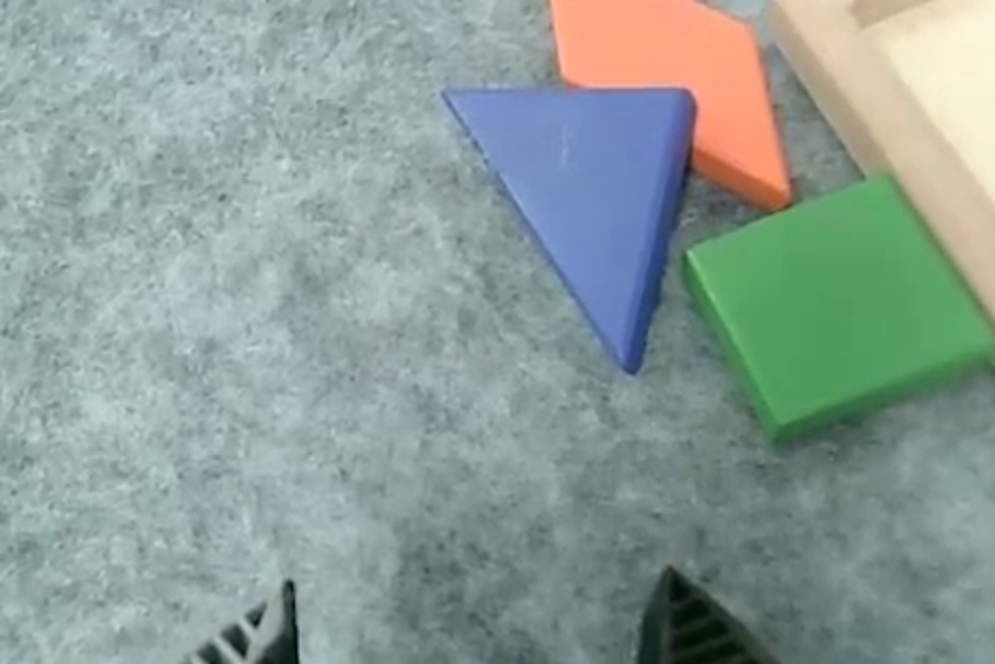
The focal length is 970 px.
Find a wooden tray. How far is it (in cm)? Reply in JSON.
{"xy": [856, 65], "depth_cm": 17.1}
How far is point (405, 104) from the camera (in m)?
0.197
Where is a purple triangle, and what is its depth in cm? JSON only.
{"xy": [586, 182], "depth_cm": 17.0}
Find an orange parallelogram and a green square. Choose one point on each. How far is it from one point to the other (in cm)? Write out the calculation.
Orange parallelogram: at (662, 54), depth ≈ 17.8 cm
Green square: at (838, 309), depth ≈ 15.5 cm
Gap across the image ≈ 5.4 cm
Depth gap = 17.8 − 15.5 = 2.3 cm
Straight-line distance = √(gap across the image² + depth gap²) = √(5.4² + 2.3²) = 5.9 cm
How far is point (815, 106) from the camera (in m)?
0.177
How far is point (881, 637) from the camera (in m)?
0.148
